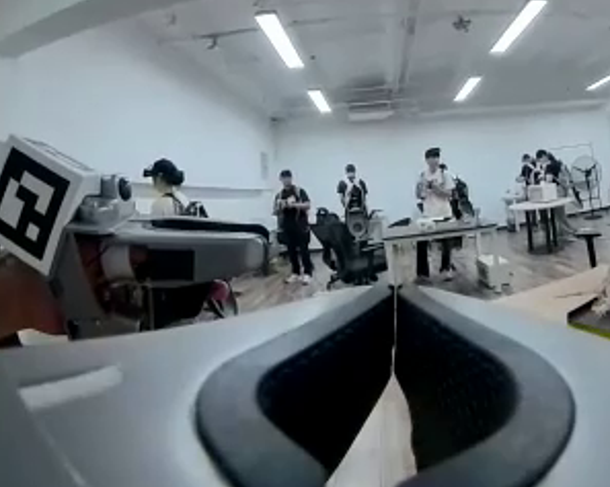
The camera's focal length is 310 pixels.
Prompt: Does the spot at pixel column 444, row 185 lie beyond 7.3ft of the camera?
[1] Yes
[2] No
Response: [1] Yes

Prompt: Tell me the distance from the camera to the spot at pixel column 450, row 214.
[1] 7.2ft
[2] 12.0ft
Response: [2] 12.0ft

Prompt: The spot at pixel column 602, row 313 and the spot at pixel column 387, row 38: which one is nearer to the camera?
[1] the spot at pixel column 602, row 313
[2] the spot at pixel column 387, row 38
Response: [1] the spot at pixel column 602, row 313

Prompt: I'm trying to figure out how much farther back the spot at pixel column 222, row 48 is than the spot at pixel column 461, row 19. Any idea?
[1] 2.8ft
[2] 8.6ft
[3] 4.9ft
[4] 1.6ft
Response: [3] 4.9ft

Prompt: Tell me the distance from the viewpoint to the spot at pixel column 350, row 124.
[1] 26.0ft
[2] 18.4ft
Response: [2] 18.4ft

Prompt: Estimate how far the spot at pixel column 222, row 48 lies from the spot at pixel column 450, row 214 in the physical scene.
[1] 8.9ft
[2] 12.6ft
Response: [2] 12.6ft

